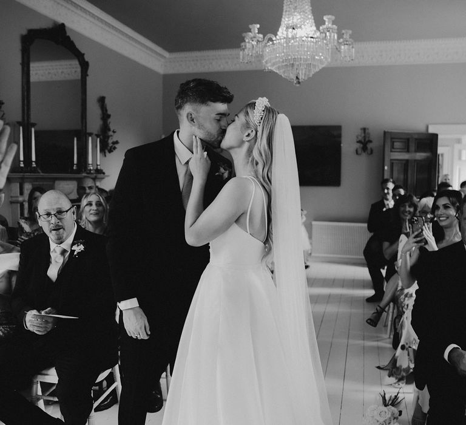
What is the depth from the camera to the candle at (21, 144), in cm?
514.5
